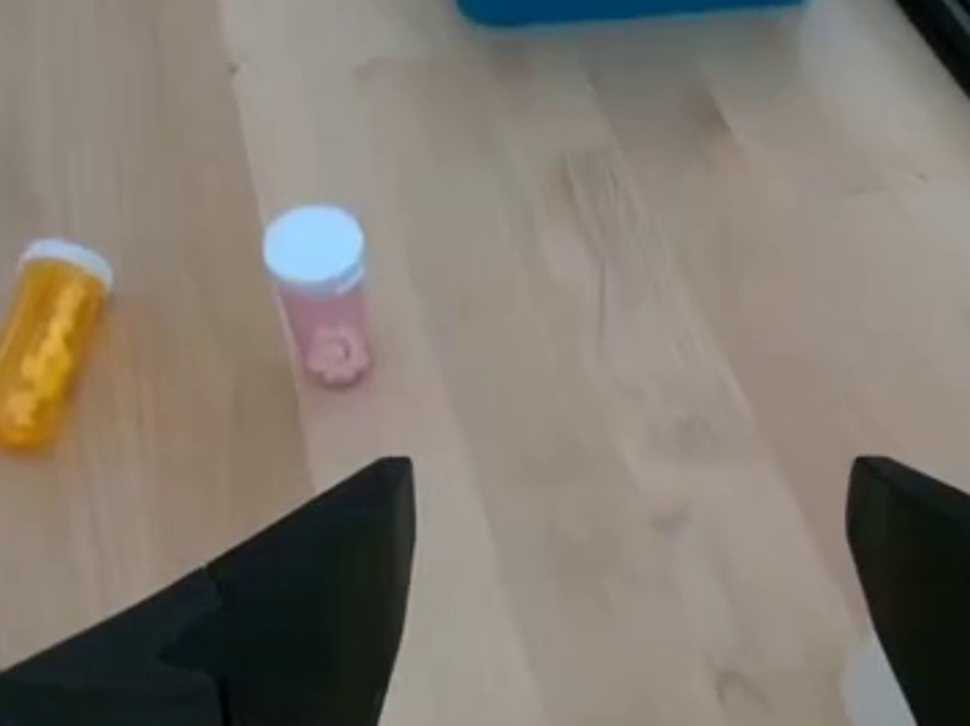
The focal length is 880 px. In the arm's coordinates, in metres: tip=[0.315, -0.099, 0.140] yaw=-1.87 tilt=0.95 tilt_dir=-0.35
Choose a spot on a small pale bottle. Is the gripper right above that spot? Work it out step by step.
Small pale bottle: at (319, 292)
Going straight down, the gripper lands at: (542, 719)
Offset right in the picture ≈ -0.063 m
Offset up in the picture ≈ 0.093 m
Picture right, in the arm's axes = (cos(yaw), sin(yaw)) = (cos(-1.87), sin(-1.87)) = (-0.295, -0.956)
Picture up, in the arm's axes = (-sin(yaw), cos(yaw)) = (0.956, -0.295)
Move = offset right × picture right + offset up × picture up = -0.063 × (-0.295, -0.956) + 0.093 × (0.956, -0.295) = (0.107, 0.033) m
Goal = tip + move = (0.315, -0.099) + (0.107, 0.033) = (0.422, -0.066) m
Distance to move = √(0.107² + 0.033²) = 0.112 m
Lined up (within 0.02 m)? 0.112 ≥ 0.02, so no
